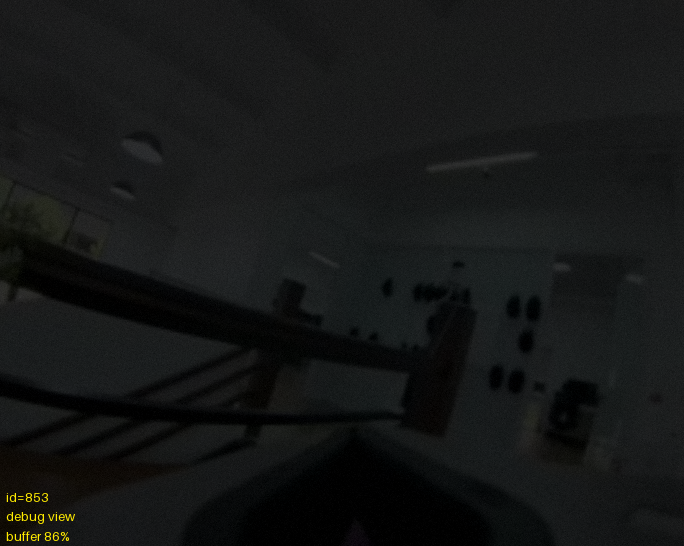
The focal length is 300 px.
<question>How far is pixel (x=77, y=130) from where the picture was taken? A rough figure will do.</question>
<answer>5.0 meters</answer>
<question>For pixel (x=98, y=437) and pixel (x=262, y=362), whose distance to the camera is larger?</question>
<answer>pixel (x=262, y=362)</answer>
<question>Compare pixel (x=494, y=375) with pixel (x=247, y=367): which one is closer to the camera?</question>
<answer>pixel (x=247, y=367)</answer>
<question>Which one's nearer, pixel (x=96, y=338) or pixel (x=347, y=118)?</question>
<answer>pixel (x=96, y=338)</answer>
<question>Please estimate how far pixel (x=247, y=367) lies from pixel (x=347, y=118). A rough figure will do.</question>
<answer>2.2 meters</answer>
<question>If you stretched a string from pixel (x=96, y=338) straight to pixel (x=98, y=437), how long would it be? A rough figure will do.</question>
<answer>0.6 meters</answer>
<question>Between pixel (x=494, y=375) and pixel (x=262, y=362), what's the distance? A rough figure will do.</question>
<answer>2.3 meters</answer>
